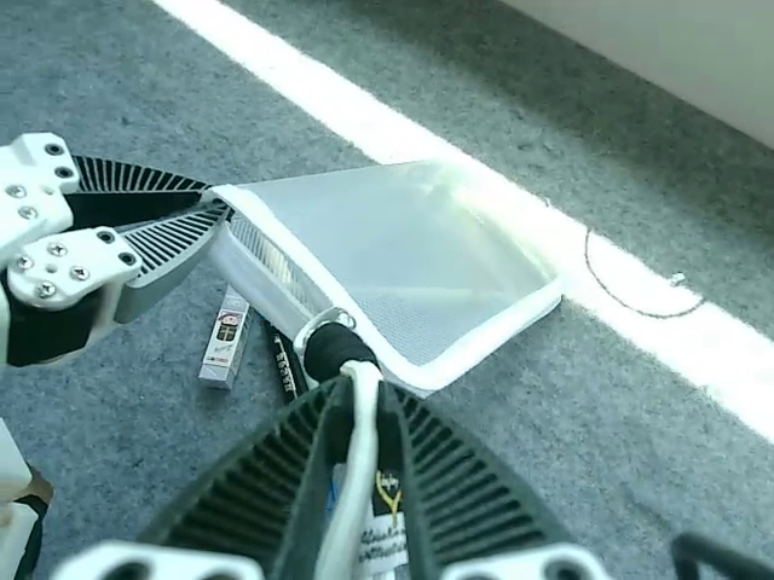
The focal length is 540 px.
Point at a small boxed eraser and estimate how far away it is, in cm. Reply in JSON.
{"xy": [224, 351], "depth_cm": 30.6}
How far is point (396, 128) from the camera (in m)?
0.418
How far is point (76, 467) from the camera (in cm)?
28.4
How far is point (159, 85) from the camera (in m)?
0.412
